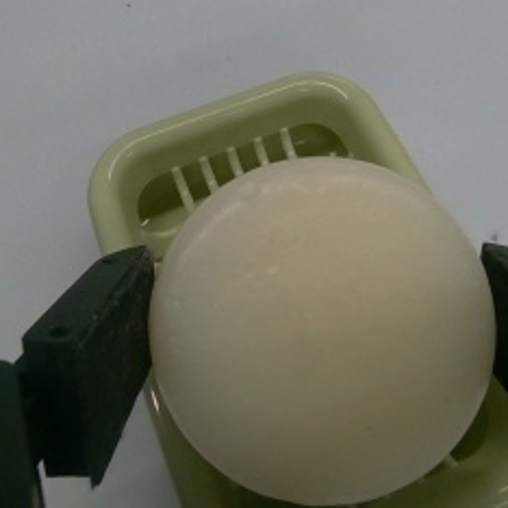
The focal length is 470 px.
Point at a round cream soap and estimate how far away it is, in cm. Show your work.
Pixel: (322, 313)
Edges: (150, 332), (493, 332)
Apparent size = 493 - 150 = 343 px
Physical size ≈ 6.1 cm
Depth = focal length · physical size / apparent size = 470 · 6.1 / 343 = 8.4 cm
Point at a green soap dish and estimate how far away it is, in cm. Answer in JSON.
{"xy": [307, 116], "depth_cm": 14.1}
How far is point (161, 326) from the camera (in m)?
0.08
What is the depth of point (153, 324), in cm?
8.6
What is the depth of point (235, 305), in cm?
7.9
